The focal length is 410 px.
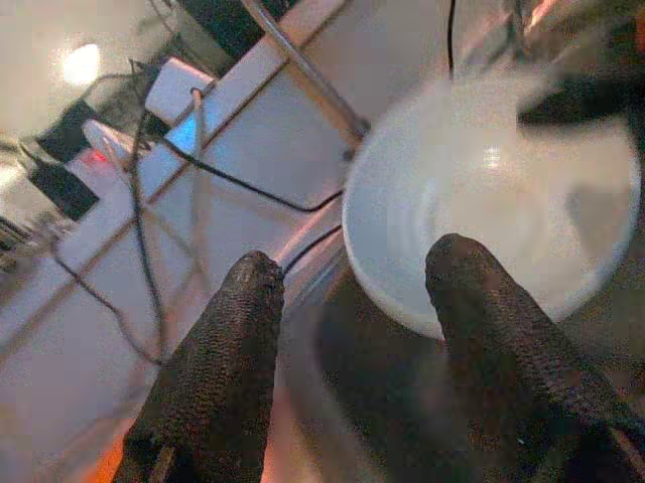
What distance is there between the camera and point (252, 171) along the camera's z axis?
0.49 metres

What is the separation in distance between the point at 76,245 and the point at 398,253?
365 millimetres

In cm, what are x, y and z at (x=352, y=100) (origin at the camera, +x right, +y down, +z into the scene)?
(3.6, -18.9, 52.5)

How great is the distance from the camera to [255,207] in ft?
1.64

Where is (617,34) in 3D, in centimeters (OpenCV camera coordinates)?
(29.3, -21.2, 40.0)

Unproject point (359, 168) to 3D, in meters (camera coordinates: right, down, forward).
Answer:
(0.025, -0.055, 0.295)

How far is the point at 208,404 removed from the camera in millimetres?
61

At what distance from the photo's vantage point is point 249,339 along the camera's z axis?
0.240 feet

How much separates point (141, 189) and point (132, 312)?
0.14 meters

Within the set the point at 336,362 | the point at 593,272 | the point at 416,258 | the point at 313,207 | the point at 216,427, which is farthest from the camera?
the point at 313,207

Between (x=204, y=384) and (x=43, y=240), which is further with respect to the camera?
(x=43, y=240)

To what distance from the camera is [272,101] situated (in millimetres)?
482

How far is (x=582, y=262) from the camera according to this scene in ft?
0.66

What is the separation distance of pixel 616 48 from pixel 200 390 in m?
0.52

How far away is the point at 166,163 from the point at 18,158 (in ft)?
0.61

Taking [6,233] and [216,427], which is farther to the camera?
[6,233]

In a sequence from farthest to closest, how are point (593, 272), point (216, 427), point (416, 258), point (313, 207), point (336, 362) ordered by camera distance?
point (313, 207) → point (336, 362) → point (416, 258) → point (593, 272) → point (216, 427)

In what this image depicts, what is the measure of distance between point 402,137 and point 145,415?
0.27 metres

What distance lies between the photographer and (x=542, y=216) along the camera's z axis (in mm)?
238

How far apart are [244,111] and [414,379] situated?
1.195ft

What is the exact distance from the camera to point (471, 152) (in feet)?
0.93

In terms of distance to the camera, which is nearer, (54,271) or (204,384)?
(204,384)

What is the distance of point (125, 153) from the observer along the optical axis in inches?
18.01
